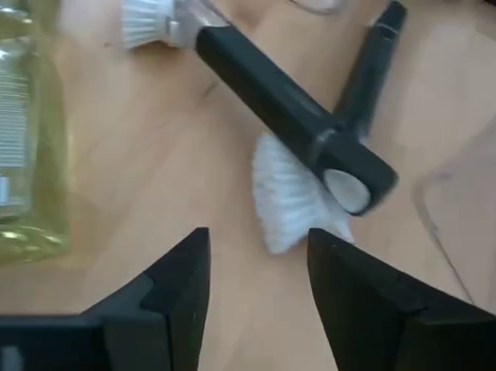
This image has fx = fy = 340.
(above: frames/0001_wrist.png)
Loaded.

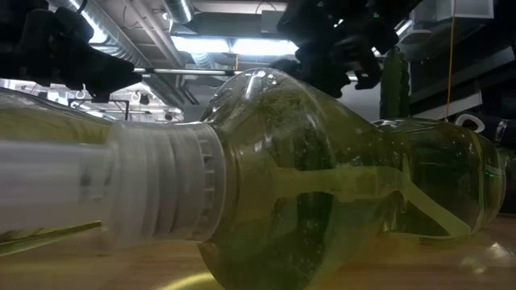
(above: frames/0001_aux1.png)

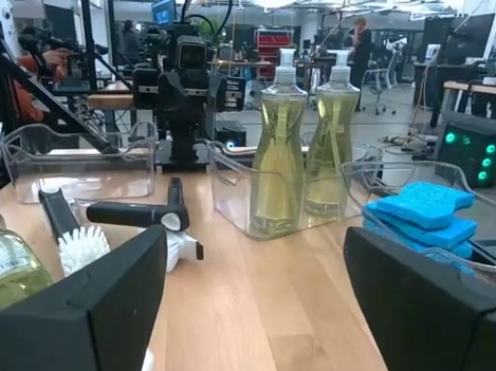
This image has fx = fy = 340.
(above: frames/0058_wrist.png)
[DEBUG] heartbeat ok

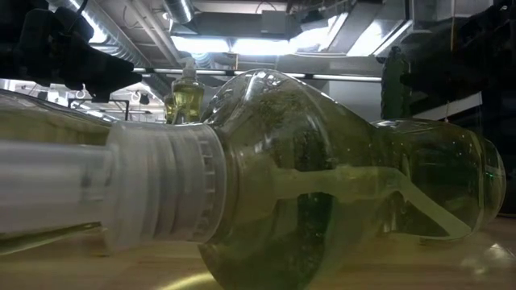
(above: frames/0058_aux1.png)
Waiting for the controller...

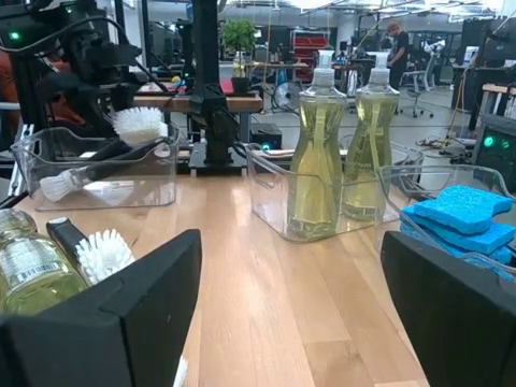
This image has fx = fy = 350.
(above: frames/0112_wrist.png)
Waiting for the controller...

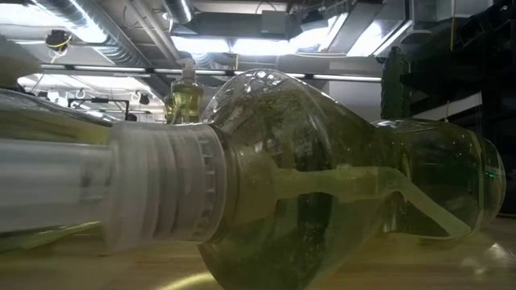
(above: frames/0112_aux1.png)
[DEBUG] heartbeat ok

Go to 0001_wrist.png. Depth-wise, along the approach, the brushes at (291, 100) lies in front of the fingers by 11.9cm.
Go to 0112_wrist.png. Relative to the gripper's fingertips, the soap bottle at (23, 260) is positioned 22.5cm left, 11.1cm down and 17.7cm forward.
